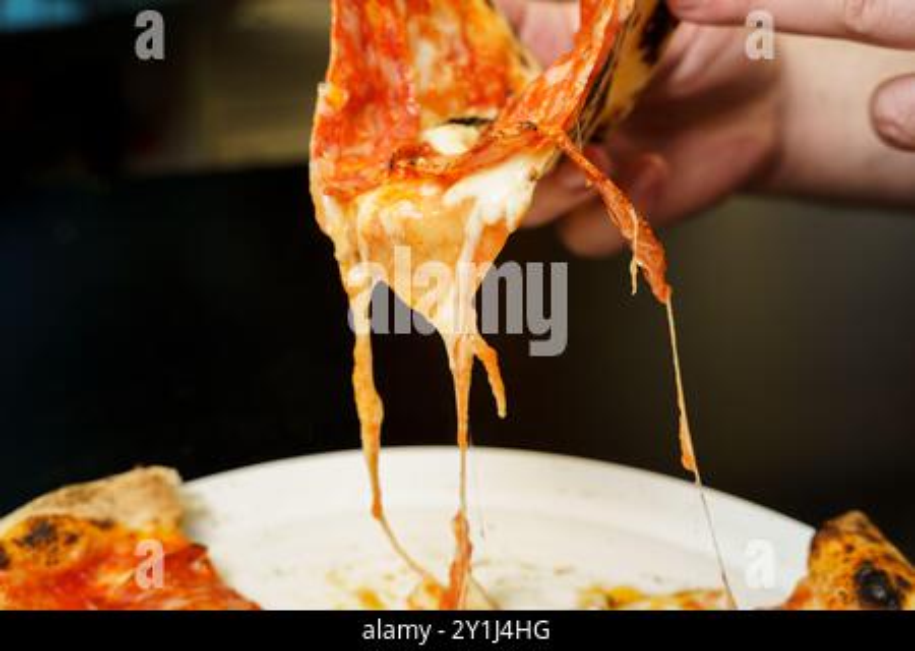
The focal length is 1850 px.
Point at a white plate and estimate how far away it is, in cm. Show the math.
Position in the image: (511, 527)
Edge pixels: (194, 521), (804, 540)
Apparent size = √((804 - 194)² + (540 - 521)²) = 610 px
Physical size ≈ 19.0 cm
Distance = focal length · physical size / apparent size = 1850 · 19.0 / 610 = 57.6 cm
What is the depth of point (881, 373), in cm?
68.8
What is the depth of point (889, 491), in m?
0.608
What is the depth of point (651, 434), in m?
0.635
